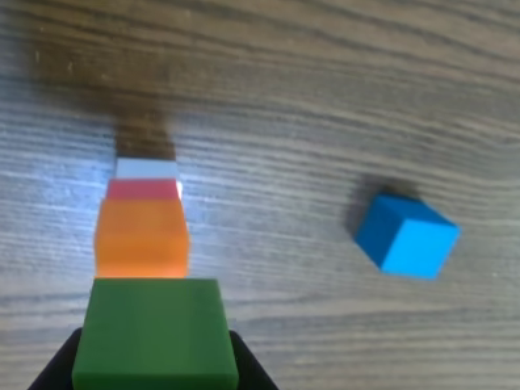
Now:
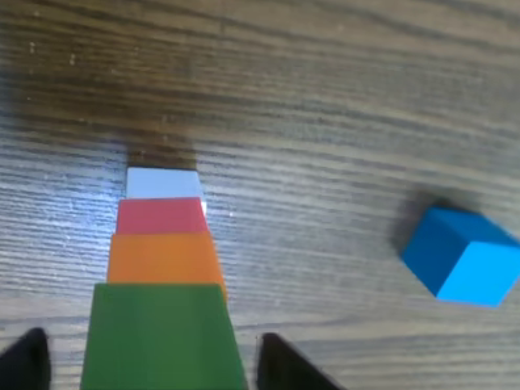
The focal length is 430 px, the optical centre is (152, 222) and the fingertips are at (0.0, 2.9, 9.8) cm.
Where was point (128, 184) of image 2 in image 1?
[117, 173]
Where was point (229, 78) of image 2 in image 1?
[200, 82]
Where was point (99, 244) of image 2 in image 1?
[92, 227]
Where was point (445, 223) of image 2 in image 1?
[390, 209]
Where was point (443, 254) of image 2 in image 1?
[390, 236]
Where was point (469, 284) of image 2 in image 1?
[415, 264]
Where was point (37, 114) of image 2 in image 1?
[40, 112]
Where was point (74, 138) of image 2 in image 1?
[70, 133]
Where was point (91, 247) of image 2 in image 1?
[85, 229]
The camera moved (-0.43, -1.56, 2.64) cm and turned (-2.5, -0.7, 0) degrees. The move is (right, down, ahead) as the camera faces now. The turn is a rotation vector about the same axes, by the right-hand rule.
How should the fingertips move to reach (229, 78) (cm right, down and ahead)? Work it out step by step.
Same point in image 1: (200, 82)
Lens distortion: small
With the camera's turn undone = (200, 82) rotated by (2.5, 0.7, 0) degrees = (206, 61)
Disparity in x = 206 - 229 = -23 px
Pixels from centre = 206 - 152 = 54 px
Depth = (focal length * move right - pixels from centre * move ahead) / disparity = (430 * (-0.43) - 54 * 2.64) / (-23) = (-184.9 - 142.56) / (-23) = -327.46 / (-23) = 14.2 cm
Right of the camera = (x - centre x) * depth / focal length = (229 - 152) * 14.2 / 430 = 2.5 cm
Down from the camera = (y - centre y) * depth / focal length = (78 - 222) * 14.2 / 430 = -4.8 cm
From the fingertips = (right, down, depth) - fingertips = (2.5, -4.8, 14.2) - (0.0, 2.9, 9.8) = (2.5, -7.7, 4.4) cm
Between the fingers? no
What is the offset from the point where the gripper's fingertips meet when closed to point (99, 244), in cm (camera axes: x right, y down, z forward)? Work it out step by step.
Same point in image 1: (92, 227)
Lens distortion: small
With the camera's turn undone = (92, 227) rotated by (2.5, 0.7, 0) degrees = (97, 208)
Disparity in y = 208 - 244 = -36 px
Pixels from centre = 208 - 222 = -14 px
Depth = (focal length * move down - pixels from centre * move ahead) / disparity = (430 * (-1.56) - (-14) * 2.64) / (-36) = (-670.8 - (-36.96)) / (-36) = -633.84 / (-36) = 17.6 cm
Right of the camera = (x - centre x) * depth / focal length = (99 - 152) * 17.6 / 430 = -2.2 cm
Down from the camera = (y - centre y) * depth / focal length = (244 - 222) * 17.6 / 430 = 0.9 cm
From the fingertips = (right, down, depth) - fingertips = (-2.2, 0.9, 17.6) - (0.0, 2.9, 9.8) = (-2.2, -2.0, 7.8) cm
Between the fingers? no
